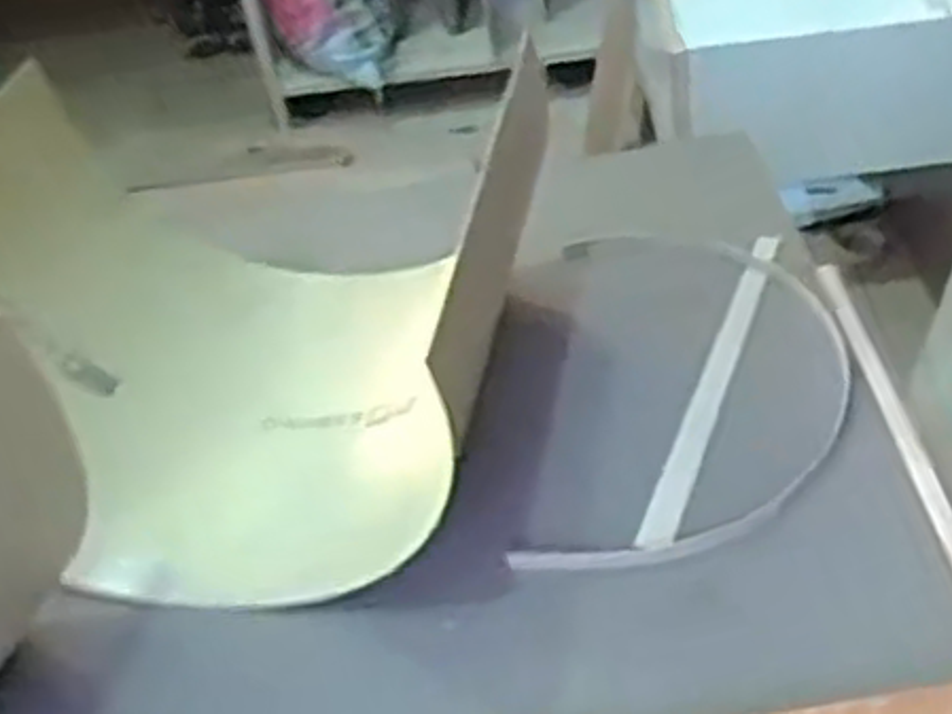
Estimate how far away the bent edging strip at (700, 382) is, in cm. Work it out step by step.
Edges: (555, 397), (851, 397)
Physical span ≈ 19.9 cm
Span in the image = 851 − 555 = 296 px
Focal length ≈ 1330 px
Distance = focal length × physical span / span in the image = 1330 × 19.9 / 296 = 89.4 cm
